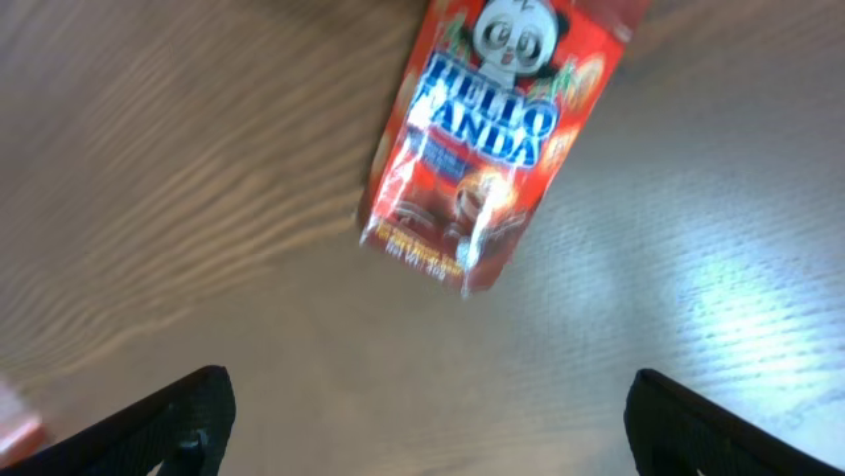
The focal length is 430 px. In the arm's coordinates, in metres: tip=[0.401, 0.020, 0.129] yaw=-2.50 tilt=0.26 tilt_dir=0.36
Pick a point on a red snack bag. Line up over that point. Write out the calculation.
Red snack bag: at (515, 58)
Going straight down, the gripper lands at: (481, 238)
Offset right in the image ≈ 0.008 m
Offset up in the image ≈ 0.070 m
Image right, in the arm's axes = (cos(yaw), sin(yaw)) = (cos(-2.50), sin(-2.50)) = (-0.801, -0.598)
Image up, in the arm's axes = (-sin(yaw), cos(yaw)) = (0.598, -0.801)
Move = offset right × image right + offset up × image up = 0.008 × (-0.801, -0.598) + 0.070 × (0.598, -0.801) = (0.035, -0.061) m
Target = tip + move = (0.401, 0.020) + (0.035, -0.061) = (0.436, -0.041) m
Length of the move = √(0.035² + (-0.061)²) = 0.070 m
Lined up to begin with (within 0.02 m)? 0.070 ≥ 0.02, so no
